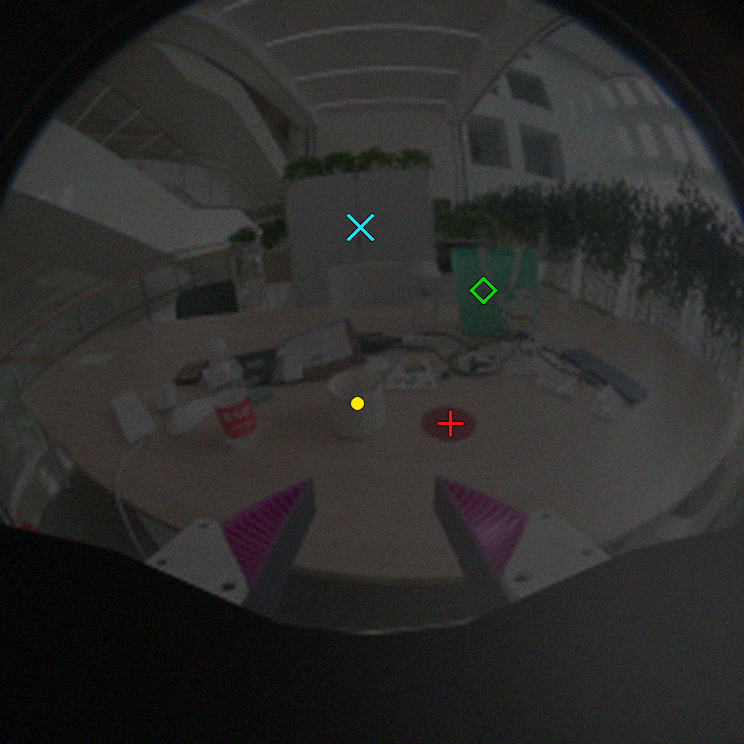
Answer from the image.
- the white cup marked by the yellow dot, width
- Around 79 millimeters
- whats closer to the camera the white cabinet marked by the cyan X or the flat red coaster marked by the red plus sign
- The flat red coaster
